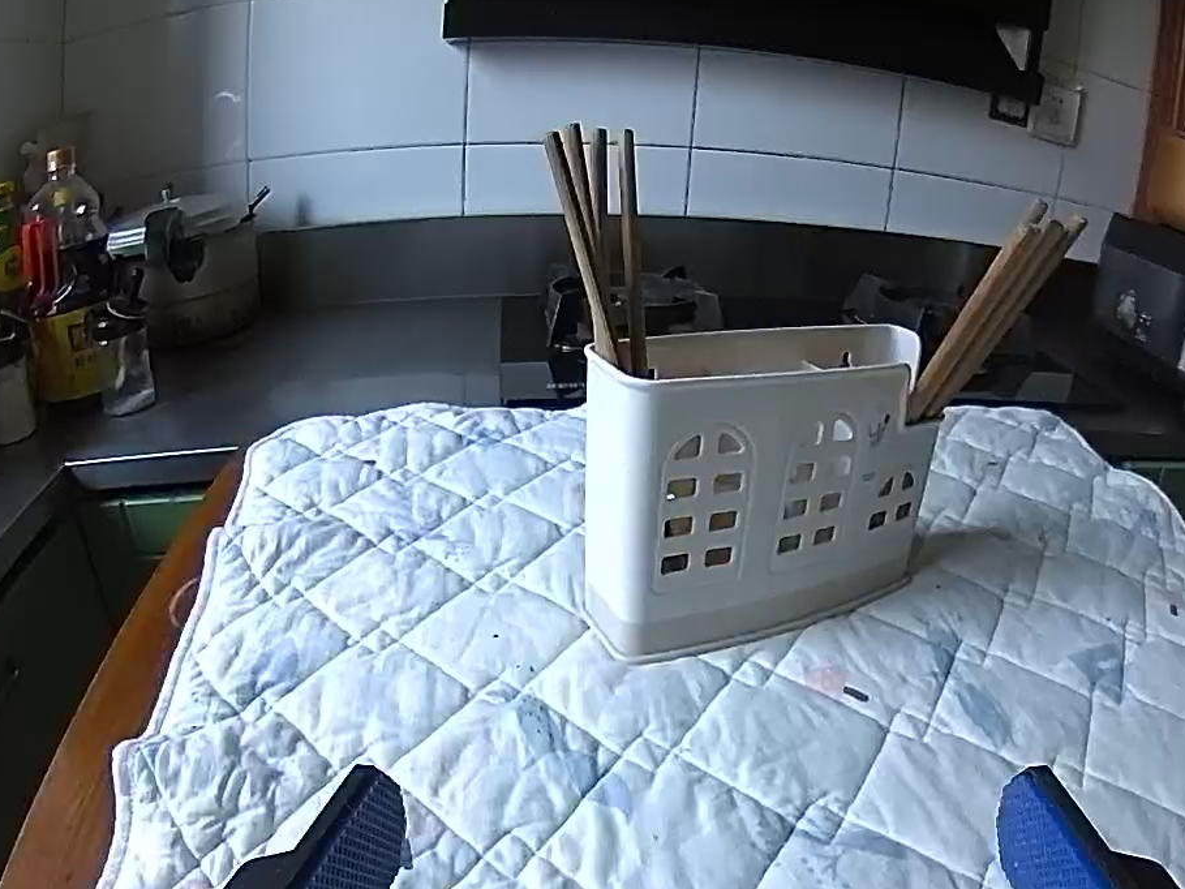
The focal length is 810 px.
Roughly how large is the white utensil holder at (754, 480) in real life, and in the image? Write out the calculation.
True size ~ 15.9 cm
Edge pixels: (753, 331), (768, 632)
Size in pixels = sqrt((768 - 753)**2 + (632 - 331)**2) = 301 px
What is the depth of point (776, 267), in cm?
119.2
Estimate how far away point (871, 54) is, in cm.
99.9
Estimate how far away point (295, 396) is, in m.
0.74
